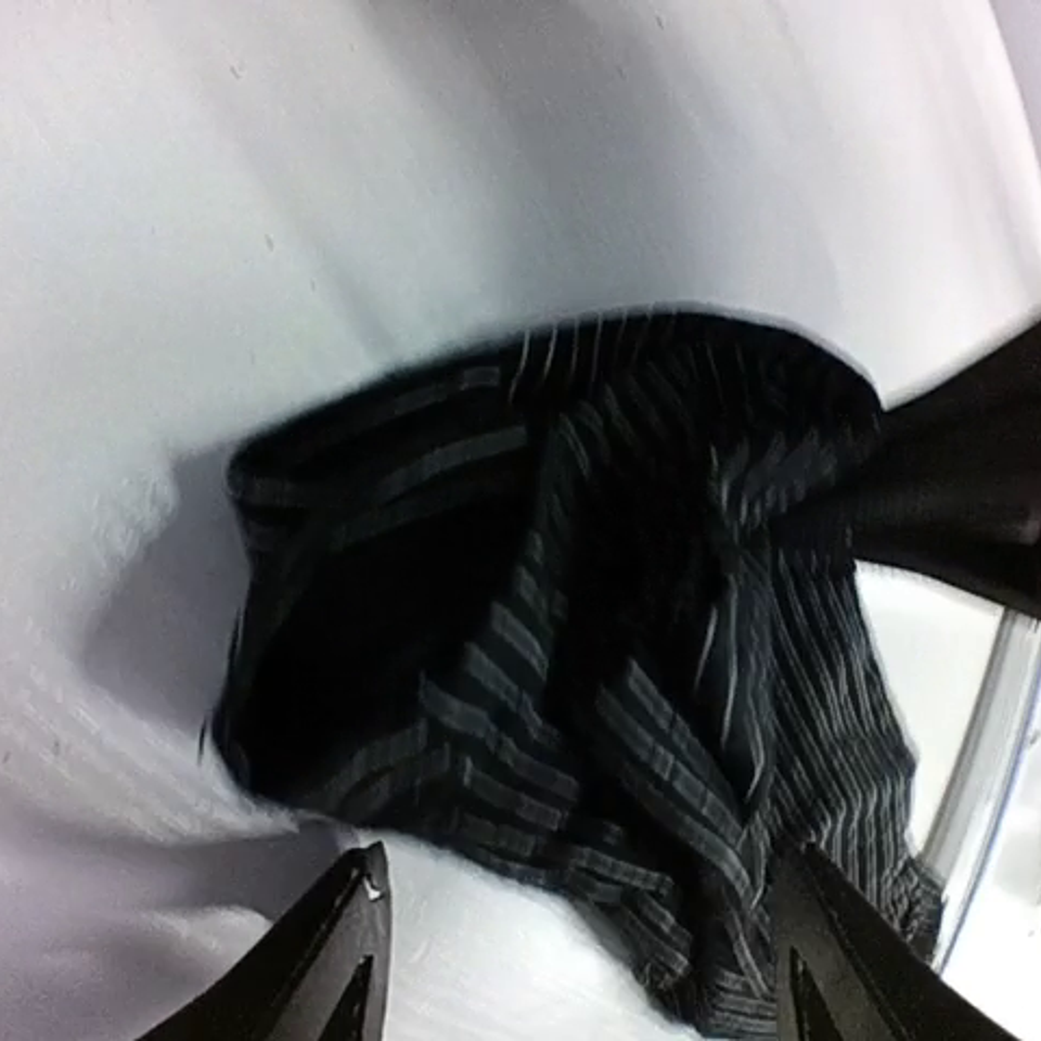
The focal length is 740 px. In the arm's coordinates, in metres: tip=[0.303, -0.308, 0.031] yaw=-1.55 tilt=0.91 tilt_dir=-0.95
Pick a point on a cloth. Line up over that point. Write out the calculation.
Cloth: at (532, 649)
Going straight down, the gripper lands at: (508, 857)
Error right in the picture ≈ 0.002 m
Error up in the picture ≈ 0.033 m
Picture right, in the arm's axes = (cos(yaw), sin(yaw)) = (cos(-1.55), sin(-1.55)) = (0.021, -1.000)
Picture up, in the arm's axes = (-sin(yaw), cos(yaw)) = (1.000, 0.021)
Move = error right × picture right + error up × picture up = 0.002 × (0.021, -1.000) + 0.033 × (1.000, 0.021) = (0.033, -0.001) m
New position = tip + move = (0.303, -0.308) + (0.033, -0.001) = (0.336, -0.309) m
Distance to move = √(0.033² + (-0.001)²) = 0.033 m
Already lined up (within 0.02 m)? 0.033 ≥ 0.02, so no
